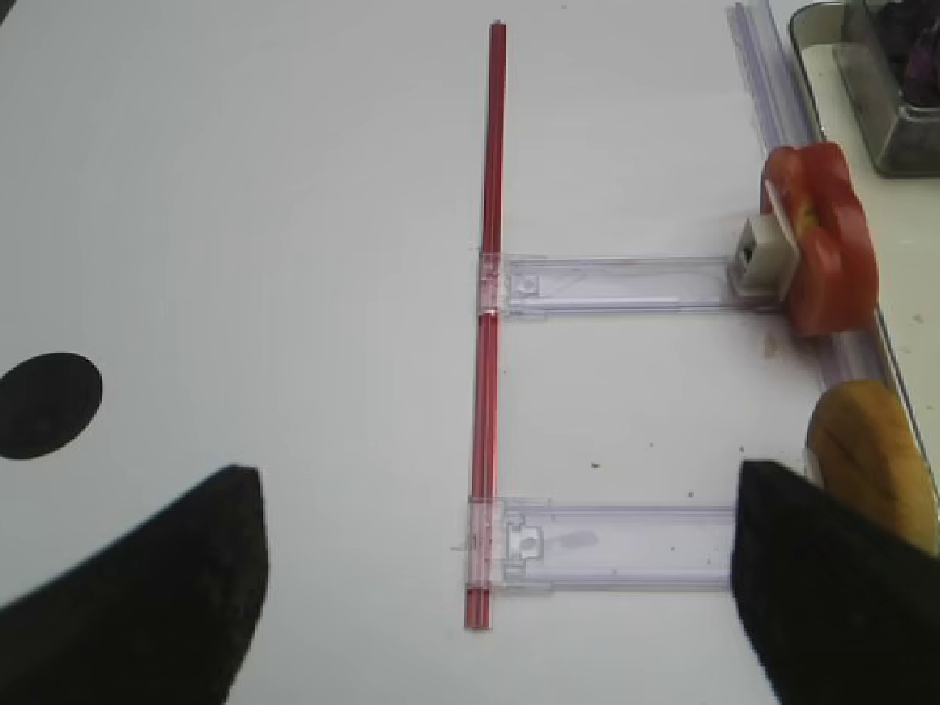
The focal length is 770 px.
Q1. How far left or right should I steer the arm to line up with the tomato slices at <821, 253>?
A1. 14.2 centimeters to the right

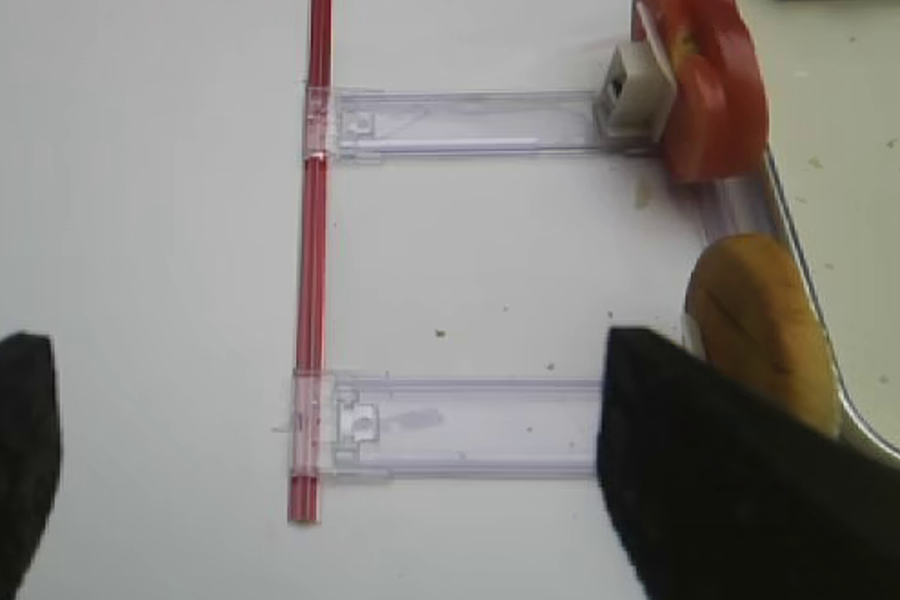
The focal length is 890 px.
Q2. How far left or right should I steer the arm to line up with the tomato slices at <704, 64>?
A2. 14.5 centimeters to the right

